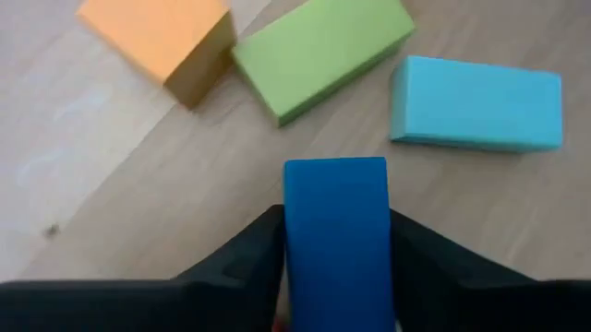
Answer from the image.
[request] Verify: the spot at (x=172, y=229) has smaller depth from the camera than the dark blue block at (x=336, y=221). True or false?
[reply] False
[request] Depth estimate for the spot at (x=411, y=124), please. Use a full sentence.
[reply] Relative to the camera, the spot at (x=411, y=124) sits at a depth of 102 millimeters.
[request] i need the depth for the spot at (x=315, y=148)
Tell me briefly.
[reply] The depth of the spot at (x=315, y=148) is 113 millimeters.
[request] Farther one, the spot at (x=262, y=267) or the spot at (x=404, y=123)? Use a full sentence.
[reply] Of the spot at (x=262, y=267) and the spot at (x=404, y=123), the one with the larger depth is the spot at (x=404, y=123).
[request] What is the true 3D distance from the spot at (x=404, y=123) to the dark blue block at (x=336, y=221)? Use a full sentence.
[reply] The estimated distance from the dark blue block at (x=336, y=221) to the spot at (x=404, y=123) is 44 millimeters.
[request] How far is the spot at (x=66, y=237) from me, looking through this camera? Use a full sentence.
[reply] The spot at (x=66, y=237) has a depth from the camera of 101 millimeters.
[request] Does the spot at (x=422, y=47) fall at a range of less than 300 millimeters from the camera? True or false?
[reply] True
